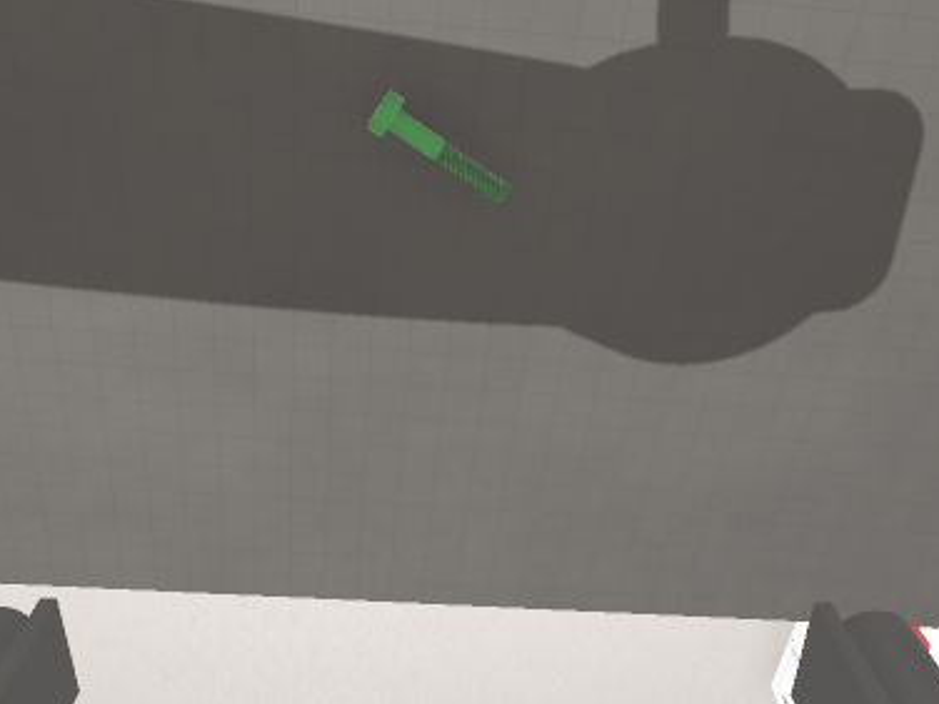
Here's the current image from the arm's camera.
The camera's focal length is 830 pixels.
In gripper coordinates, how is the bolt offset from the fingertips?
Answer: It's 0.1 cm to the left, 1.3 cm up and 21.2 cm forward.
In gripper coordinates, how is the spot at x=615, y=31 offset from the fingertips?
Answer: It's 6.0 cm to the right, 5.0 cm up and 22.4 cm forward.
